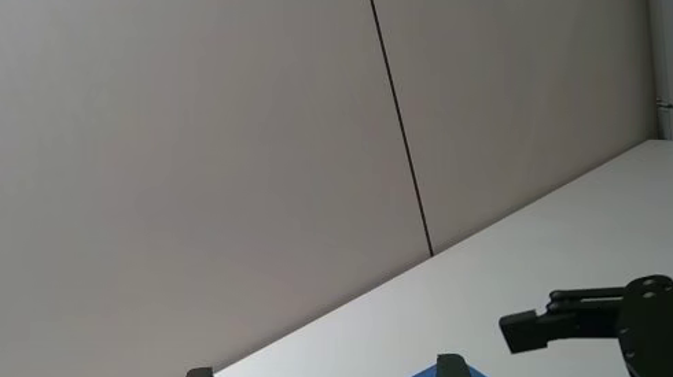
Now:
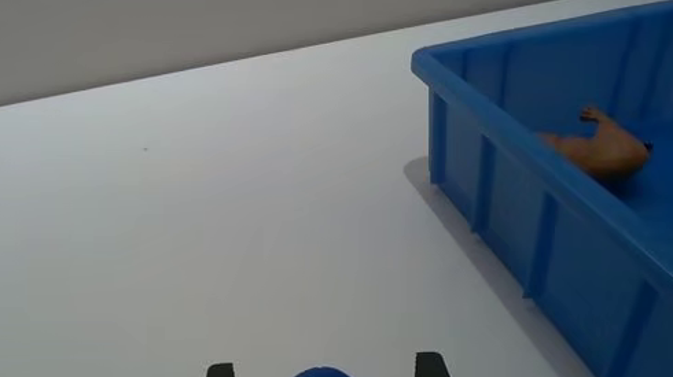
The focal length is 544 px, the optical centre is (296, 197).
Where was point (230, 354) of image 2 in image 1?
out of view
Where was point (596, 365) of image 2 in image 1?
out of view
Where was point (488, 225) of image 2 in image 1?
out of view
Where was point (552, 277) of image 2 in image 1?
out of view
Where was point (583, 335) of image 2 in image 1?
out of view
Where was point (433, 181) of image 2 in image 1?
out of view
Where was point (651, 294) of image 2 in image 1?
out of view
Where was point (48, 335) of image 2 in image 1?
out of view
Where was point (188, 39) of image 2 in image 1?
out of view
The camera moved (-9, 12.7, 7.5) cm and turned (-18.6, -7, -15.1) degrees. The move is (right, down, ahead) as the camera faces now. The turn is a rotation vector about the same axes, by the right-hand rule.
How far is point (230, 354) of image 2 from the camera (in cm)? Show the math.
In image 1: out of view, so can't triangulate
Depth: about 21.6 cm
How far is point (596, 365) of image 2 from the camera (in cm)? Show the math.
In image 1: out of view, so can't triangulate
Depth: about 18.7 cm
